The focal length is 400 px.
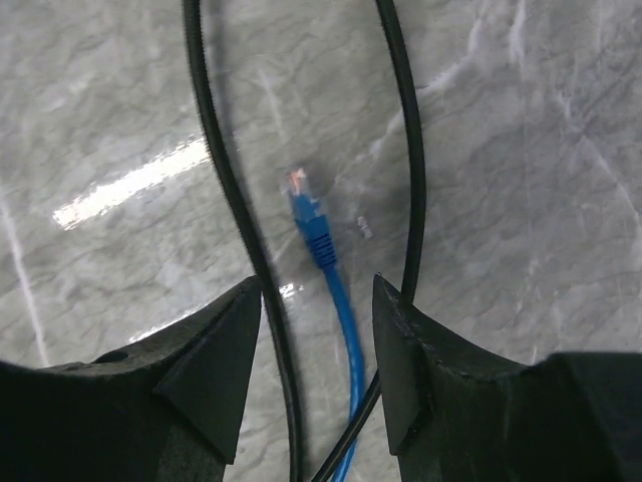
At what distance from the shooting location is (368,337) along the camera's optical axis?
0.182m

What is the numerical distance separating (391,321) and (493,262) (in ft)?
0.297

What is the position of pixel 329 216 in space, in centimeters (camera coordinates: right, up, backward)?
(0.0, 1.0, -16.7)

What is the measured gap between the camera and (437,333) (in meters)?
0.091

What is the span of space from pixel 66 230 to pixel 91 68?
6.9cm

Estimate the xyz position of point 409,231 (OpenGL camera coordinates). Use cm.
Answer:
(3.4, 0.3, -16.4)

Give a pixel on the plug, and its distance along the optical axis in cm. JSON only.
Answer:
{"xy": [301, 206], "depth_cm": 16.0}

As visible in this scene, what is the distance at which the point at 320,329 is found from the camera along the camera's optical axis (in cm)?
18.2

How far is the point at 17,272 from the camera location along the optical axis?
0.178 meters

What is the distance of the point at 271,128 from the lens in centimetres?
15.7

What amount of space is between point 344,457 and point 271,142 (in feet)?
0.490

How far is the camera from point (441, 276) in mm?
173

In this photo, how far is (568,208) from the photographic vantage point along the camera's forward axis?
6.45 inches

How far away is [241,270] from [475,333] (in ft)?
0.362

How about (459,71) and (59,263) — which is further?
(59,263)

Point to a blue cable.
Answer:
(341, 301)

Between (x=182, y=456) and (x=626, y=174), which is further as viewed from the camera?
(x=626, y=174)

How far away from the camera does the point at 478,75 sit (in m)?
0.151
